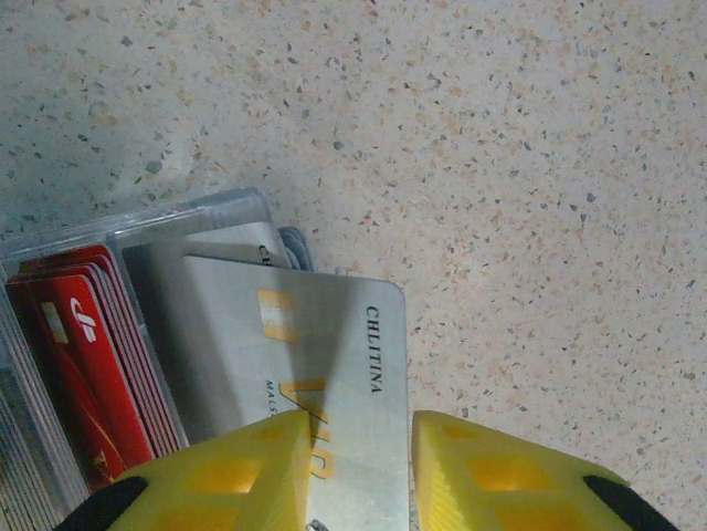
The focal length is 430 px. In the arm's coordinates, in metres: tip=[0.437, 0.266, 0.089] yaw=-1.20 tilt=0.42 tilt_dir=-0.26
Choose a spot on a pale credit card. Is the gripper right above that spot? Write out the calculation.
Pale credit card: at (313, 342)
Going straight down, the gripper lands at: (361, 430)
Gap right in the image ≈ -0.011 m
Gap up in the image ≈ 0.021 m
Image right, in the arm's axes = (cos(yaw), sin(yaw)) = (cos(-1.20), sin(-1.20)) = (0.362, -0.932)
Image up, in the arm's axes = (-sin(yaw), cos(yaw)) = (0.932, 0.362)
Move = gap right · image right + gap up · image up = -0.011 · (0.362, -0.932) + 0.021 · (0.932, 0.362) = (0.016, 0.018) m
Goal = tip + move = (0.437, 0.266) + (0.016, 0.018) = (0.453, 0.284) m
Length of the move = √(0.016² + 0.018²) = 0.024 m
Lined up (within 0.02 m)? 0.024 ≥ 0.02, so no
